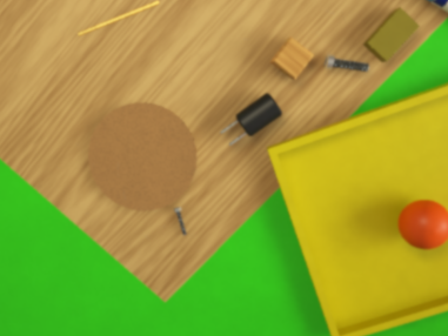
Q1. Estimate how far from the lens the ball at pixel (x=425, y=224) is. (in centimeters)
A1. About 40.6 centimeters.

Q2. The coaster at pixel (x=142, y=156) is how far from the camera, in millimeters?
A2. About 437 millimeters.

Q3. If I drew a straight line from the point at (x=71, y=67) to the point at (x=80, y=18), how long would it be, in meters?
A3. About 0.043 meters.

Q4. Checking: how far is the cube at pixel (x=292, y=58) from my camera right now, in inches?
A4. About 15.9 inches.

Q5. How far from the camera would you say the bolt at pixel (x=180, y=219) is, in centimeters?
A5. About 44.6 centimeters.

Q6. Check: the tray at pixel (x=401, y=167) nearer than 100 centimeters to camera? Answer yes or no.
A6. Yes.

